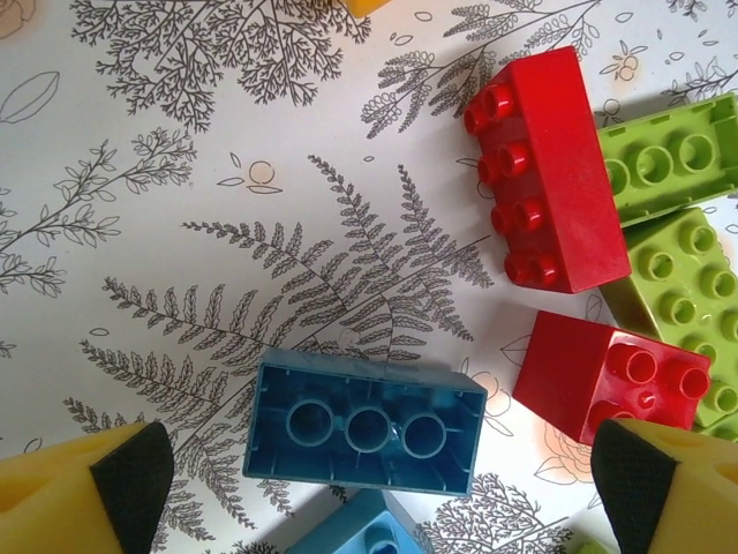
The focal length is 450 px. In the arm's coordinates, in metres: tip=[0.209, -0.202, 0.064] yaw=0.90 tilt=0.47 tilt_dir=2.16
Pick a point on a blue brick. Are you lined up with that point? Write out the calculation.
Blue brick: at (347, 421)
Where the gripper would land: (362, 399)
Gap right in the image ~ -0.004 m
Gap up in the image ~ -0.005 m
Image right, in the arm's axes = (cos(yaw), sin(yaw)) = (cos(0.90), sin(0.90)) = (0.622, 0.783)
Image up, in the arm's axes = (-sin(yaw), cos(yaw)) = (-0.783, 0.622)
Move = gap right * image right + gap up * image up = -0.004 * (0.622, 0.783) + (-0.005) * (-0.783, 0.622) = (0.001, -0.006) m
New position = tip + move = (0.209, -0.202) + (0.001, -0.006) = (0.210, -0.208) m
Length of the move = sqrt(0.001**2 + (-0.006)**2) = 0.006 m
Lined up (within 0.02 m)? 0.006 < 0.02, so yes
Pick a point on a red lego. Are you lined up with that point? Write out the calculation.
Red lego: at (532, 121)
Where the gripper would land: (362, 399)
Gap right in the image ~ 0.044 m
Gap up in the image ~ 0.075 m
Image right, in the arm's axes = (cos(yaw), sin(yaw)) = (cos(0.90), sin(0.90)) = (0.622, 0.783)
Image up, in the arm's axes = (-sin(yaw), cos(yaw)) = (-0.783, 0.622)
Move = gap right * image right + gap up * image up = 0.044 * (0.622, 0.783) + 0.075 * (-0.783, 0.622) = (-0.031, 0.081) m
New position = tip + move = (0.209, -0.202) + (-0.031, 0.081) = (0.178, -0.121) m
Length of the move = sqrt((-0.031)**2 + 0.081**2) = 0.087 m
Lined up (within 0.02 m)? 0.087 >= 0.02, so no
